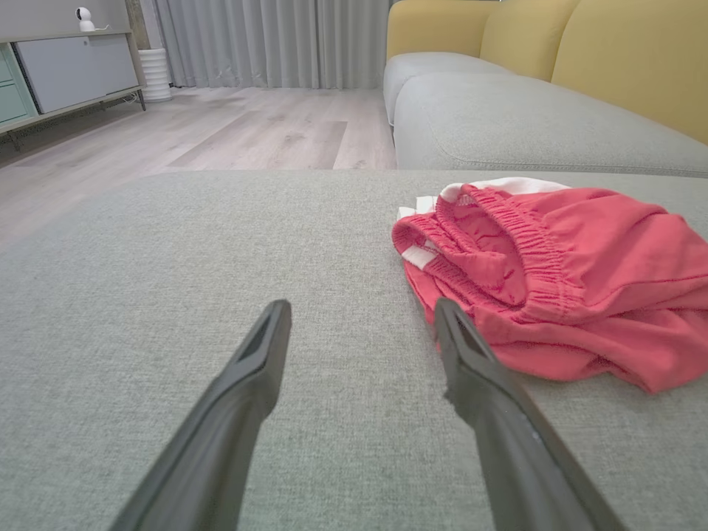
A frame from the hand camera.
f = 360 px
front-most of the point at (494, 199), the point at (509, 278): The point at (509, 278)
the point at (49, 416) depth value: 15.9 cm
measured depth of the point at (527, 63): 161.8 cm
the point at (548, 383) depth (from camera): 16.4 cm
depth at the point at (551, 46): 144.0 cm
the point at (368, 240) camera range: 26.8 cm
